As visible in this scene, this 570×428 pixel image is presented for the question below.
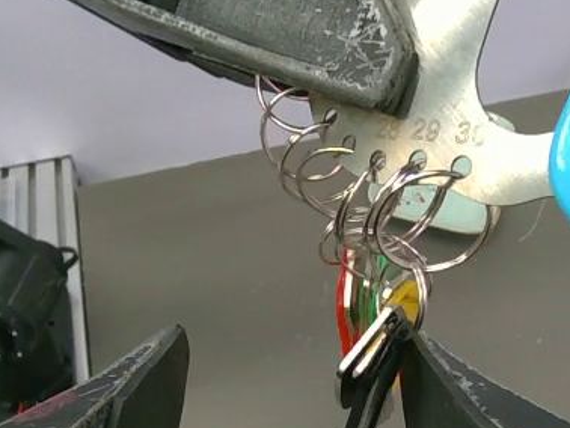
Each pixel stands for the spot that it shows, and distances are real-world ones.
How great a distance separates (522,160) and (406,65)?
3.0 cm

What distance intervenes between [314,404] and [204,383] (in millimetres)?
93

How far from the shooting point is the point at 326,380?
48.0 cm

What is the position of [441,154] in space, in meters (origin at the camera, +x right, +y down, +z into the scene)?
(0.029, -0.011, 0.112)

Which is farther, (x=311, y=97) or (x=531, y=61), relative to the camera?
(x=531, y=61)

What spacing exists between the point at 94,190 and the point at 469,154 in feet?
2.03

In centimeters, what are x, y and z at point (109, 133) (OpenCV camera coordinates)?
(-20.6, -9.4, 71.3)

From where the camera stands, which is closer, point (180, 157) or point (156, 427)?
point (156, 427)

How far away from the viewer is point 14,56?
62.6 centimetres

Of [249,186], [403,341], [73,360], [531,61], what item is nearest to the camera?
[403,341]

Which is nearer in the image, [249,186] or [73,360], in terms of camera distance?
[73,360]

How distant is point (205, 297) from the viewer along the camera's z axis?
1.811 ft

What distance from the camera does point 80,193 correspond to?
0.67m

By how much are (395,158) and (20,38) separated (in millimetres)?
599

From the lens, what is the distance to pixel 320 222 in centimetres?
62.3

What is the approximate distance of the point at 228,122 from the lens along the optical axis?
0.75 m

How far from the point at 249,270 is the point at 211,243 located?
0.184 ft

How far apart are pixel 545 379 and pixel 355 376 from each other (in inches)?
16.16

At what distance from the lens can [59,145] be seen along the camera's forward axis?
0.71 metres

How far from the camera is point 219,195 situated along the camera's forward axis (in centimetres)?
66.0

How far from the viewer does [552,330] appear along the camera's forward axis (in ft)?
1.66

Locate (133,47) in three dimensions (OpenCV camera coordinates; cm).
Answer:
(-16.2, -17.7, 65.5)

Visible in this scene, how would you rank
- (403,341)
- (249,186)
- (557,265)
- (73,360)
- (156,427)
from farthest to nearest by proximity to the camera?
(249,186) → (557,265) → (73,360) → (403,341) → (156,427)
